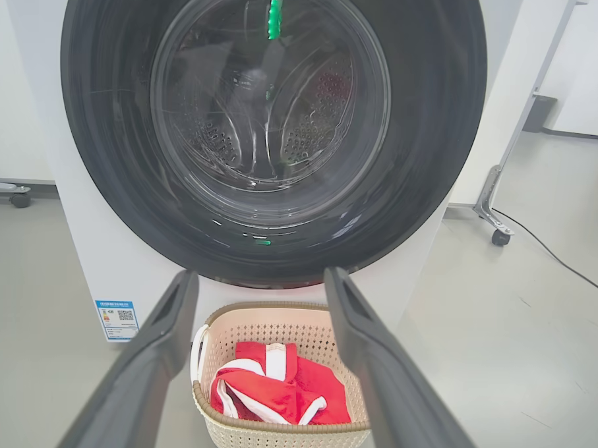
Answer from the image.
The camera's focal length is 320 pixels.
Input: Please determine how far apart the basket located at (283, 438) and the door located at (428, 155) are.
Output: roughly 39.6 cm
Input: How far apart are pixel (206, 192) and pixel (349, 128) in real space, point to point?
Output: roughly 21.7 cm
Input: please estimate depth for the door located at (428, 155)
Output: roughly 42.3 cm
Input: pixel (206, 192) vs the basket located at (283, 438), which is further away
Output: pixel (206, 192)
